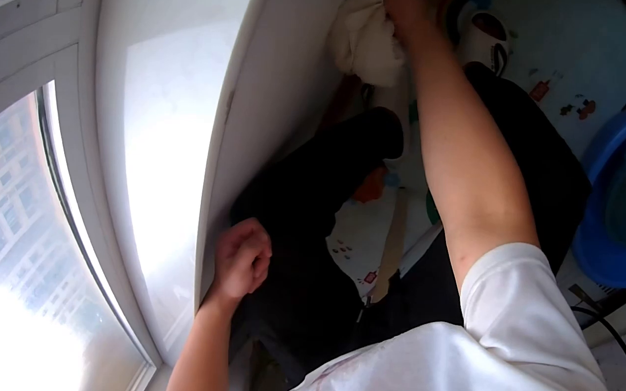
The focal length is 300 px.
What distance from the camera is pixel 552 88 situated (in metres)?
0.515

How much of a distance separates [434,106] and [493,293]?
18.2cm

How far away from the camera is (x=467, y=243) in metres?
0.221

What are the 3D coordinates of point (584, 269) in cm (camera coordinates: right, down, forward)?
(69.1, 17.2, 52.0)

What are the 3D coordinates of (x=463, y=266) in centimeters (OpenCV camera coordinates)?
(11.9, 5.5, 21.5)

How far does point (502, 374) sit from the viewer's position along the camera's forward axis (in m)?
0.130

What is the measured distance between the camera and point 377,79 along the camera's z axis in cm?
34.5

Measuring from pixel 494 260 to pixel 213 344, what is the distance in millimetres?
325

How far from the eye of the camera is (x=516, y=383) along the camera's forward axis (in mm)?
118

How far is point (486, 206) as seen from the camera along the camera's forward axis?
22.0 centimetres

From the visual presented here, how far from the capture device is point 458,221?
0.238 m

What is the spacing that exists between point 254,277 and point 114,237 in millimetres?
190

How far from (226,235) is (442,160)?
0.827ft

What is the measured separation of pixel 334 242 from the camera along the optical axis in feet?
3.474

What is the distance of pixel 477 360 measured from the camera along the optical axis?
15.5 centimetres

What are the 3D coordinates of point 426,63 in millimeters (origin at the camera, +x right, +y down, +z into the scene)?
(113, -140, 276)
